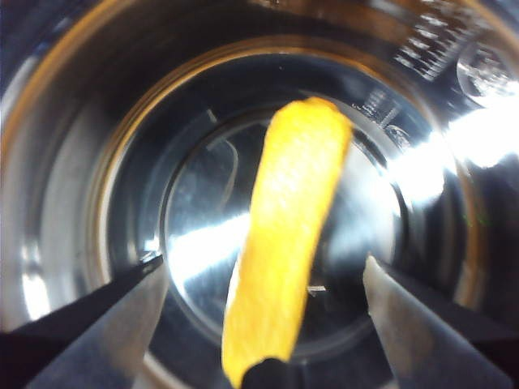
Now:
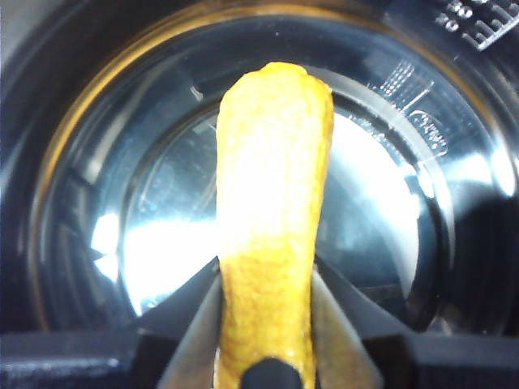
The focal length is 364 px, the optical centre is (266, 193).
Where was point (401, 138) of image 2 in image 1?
[376, 146]
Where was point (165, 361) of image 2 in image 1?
on the gripper
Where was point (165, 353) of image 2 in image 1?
on the gripper
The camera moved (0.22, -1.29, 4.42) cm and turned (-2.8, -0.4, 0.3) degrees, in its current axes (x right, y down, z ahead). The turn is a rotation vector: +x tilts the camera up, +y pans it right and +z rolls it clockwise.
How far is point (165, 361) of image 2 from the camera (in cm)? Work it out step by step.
Same point in image 1: it moves with the camera, so can't triangulate
Depth ≈ 6.9 cm
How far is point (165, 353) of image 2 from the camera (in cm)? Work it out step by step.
Same point in image 1: it moves with the camera, so can't triangulate
Depth ≈ 7.2 cm
